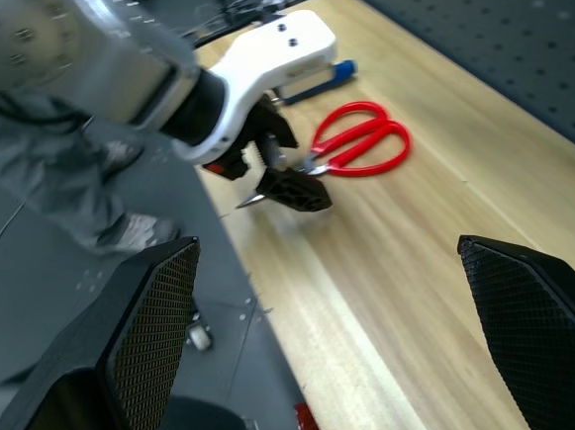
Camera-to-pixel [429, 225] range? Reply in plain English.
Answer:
Somewhere near 11.8 inches.
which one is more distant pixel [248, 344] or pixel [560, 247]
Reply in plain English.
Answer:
The more distant is pixel [248, 344].
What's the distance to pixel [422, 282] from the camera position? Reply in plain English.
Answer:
Pixel [422, 282] sits about 10.8 inches away.
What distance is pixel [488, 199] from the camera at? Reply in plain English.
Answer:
Estimated at 11.9 inches.
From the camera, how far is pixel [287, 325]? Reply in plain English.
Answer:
Roughly 10.9 inches from the viewpoint.
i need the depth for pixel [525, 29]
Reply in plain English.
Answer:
About 12.3 inches.
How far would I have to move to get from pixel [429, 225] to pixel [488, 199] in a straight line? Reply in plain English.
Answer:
Straight line: 2.1 inches.
